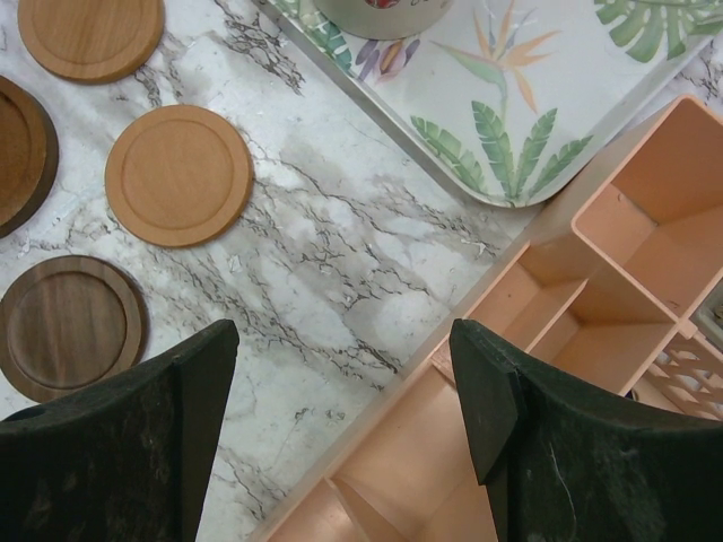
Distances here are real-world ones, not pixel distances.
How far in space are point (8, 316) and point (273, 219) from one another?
0.167 meters

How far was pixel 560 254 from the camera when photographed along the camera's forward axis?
0.215 meters

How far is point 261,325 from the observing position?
0.269 m

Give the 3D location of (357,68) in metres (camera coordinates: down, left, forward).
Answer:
(-0.130, 0.004, 0.281)

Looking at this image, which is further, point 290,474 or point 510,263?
point 290,474

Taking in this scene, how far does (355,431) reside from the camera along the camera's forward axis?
232 mm

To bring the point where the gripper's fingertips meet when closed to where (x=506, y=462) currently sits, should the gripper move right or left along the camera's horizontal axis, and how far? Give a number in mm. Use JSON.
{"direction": "right", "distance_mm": 38}

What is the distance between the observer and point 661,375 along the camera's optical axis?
24.3 cm

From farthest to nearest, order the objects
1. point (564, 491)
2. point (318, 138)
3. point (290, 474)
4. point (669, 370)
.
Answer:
1. point (318, 138)
2. point (290, 474)
3. point (669, 370)
4. point (564, 491)

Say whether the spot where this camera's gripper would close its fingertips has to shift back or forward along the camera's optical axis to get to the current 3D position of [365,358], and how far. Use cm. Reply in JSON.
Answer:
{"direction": "forward", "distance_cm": 11.9}

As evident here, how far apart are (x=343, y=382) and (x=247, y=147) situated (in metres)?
0.157

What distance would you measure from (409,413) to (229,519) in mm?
125

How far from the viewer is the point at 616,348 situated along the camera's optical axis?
0.211 m

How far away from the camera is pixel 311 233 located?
0.903 feet

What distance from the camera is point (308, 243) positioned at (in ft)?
0.901

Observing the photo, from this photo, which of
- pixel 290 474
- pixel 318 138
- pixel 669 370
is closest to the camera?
pixel 669 370

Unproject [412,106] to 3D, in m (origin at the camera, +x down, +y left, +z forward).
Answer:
(-0.105, -0.031, 0.280)

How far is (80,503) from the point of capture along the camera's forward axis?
0.065 metres

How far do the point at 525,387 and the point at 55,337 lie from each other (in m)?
0.276

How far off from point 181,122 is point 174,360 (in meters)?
0.217

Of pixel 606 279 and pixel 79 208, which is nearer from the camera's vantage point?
pixel 606 279

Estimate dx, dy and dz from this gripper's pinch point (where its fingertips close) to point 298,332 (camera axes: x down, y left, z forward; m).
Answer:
(0.018, 0.032, 0.120)

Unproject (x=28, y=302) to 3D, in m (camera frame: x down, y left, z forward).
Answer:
(0.017, 0.200, 0.263)

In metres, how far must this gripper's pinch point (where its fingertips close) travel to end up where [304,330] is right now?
0.125

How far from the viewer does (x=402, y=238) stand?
27.6 cm

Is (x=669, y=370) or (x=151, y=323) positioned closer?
(x=669, y=370)

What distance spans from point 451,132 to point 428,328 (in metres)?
0.123
